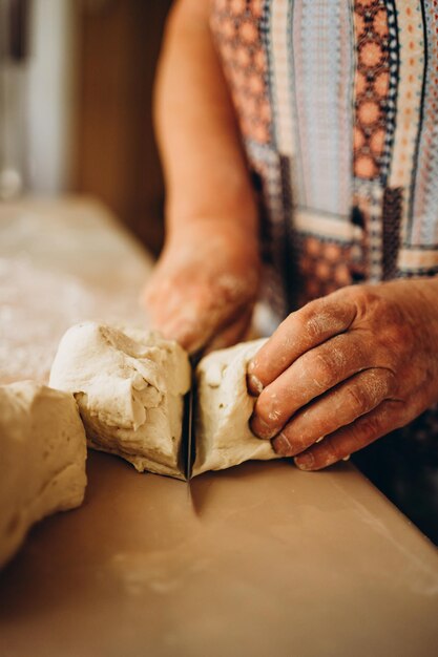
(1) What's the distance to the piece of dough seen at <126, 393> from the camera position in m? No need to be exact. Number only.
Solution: 0.48
